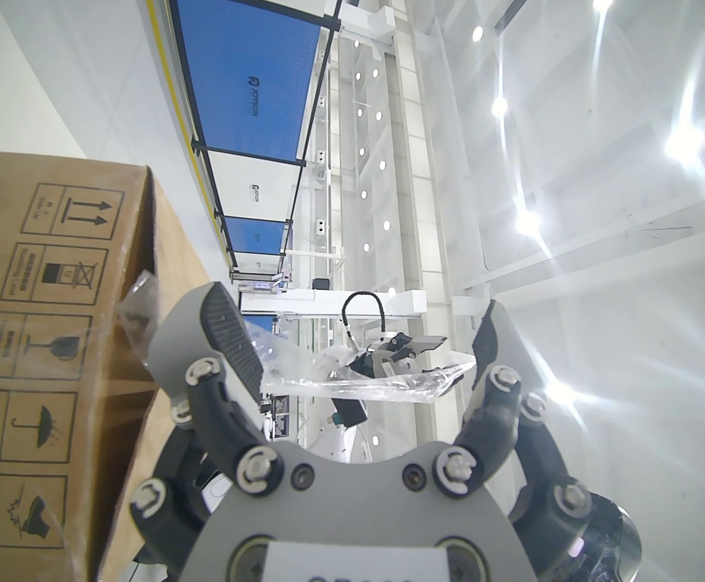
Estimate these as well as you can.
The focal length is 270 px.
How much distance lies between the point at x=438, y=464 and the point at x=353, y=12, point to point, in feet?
30.1 ft
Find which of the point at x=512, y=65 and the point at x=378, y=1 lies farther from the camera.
the point at x=378, y=1
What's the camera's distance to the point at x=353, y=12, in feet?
20.0 ft
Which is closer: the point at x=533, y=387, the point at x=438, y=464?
the point at x=438, y=464
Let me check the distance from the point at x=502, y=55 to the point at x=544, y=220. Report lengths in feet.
10.9 ft
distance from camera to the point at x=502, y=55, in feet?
14.8 ft
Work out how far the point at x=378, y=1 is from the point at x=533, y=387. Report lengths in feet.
32.9 ft
